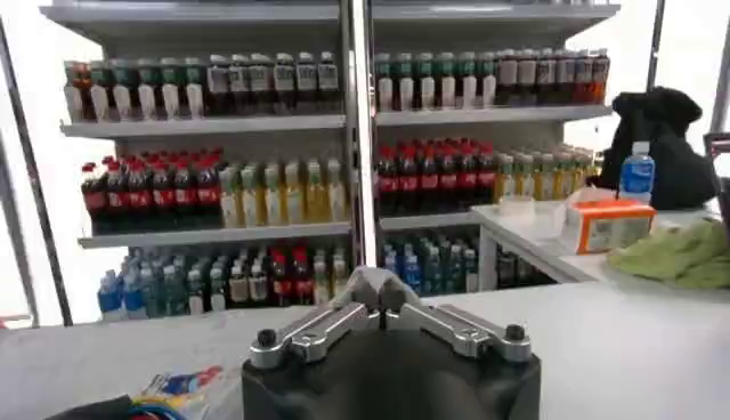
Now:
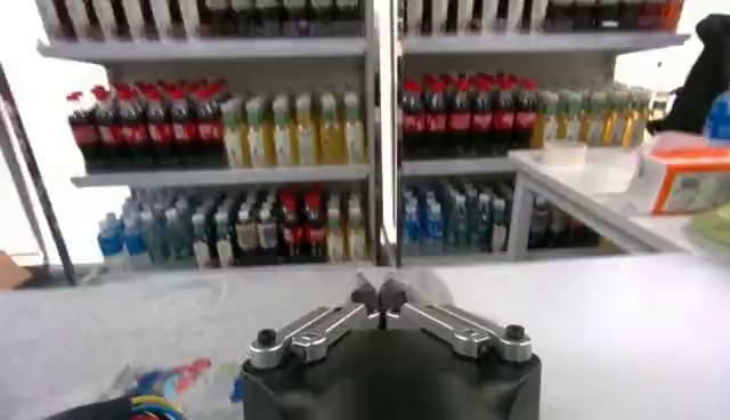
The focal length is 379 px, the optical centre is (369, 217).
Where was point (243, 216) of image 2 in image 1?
[236, 271]
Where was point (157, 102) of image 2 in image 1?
[162, 170]
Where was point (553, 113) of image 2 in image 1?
[510, 172]
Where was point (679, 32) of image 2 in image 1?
[606, 105]
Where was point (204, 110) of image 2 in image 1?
[204, 176]
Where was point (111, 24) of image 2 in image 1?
[127, 107]
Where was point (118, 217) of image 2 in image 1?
[117, 274]
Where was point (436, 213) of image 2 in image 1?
[413, 264]
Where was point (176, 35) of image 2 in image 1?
[182, 115]
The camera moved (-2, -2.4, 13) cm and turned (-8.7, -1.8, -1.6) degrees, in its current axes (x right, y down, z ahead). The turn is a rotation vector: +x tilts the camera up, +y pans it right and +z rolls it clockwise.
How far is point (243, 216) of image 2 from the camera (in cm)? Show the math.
Same point in image 1: (236, 271)
Lens distortion: small
Corrected for the turn = (236, 271) rotated by (8.7, 1.8, 1.6) degrees = (250, 209)
Disparity in x = 250 - 243 = 7 px, too small to triangulate
Depth ~ 120.3 cm
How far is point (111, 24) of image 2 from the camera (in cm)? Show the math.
Same point in image 1: (127, 107)
Lens distortion: small
Corrected for the turn = (127, 107) rotated by (8.7, 1.8, 1.6) degrees = (134, 37)
Disparity in x = 134 - 111 = 23 px
Pixels from centre = 134 - 369 = -235 px
Depth = (focal length * move right - pixels from centre * move ahead) / disparity = (379 * (-2) - (-235) * 13) / 23 = (-758 - (-3055)) / 23 = 2297 / 23 = 99.9 cm
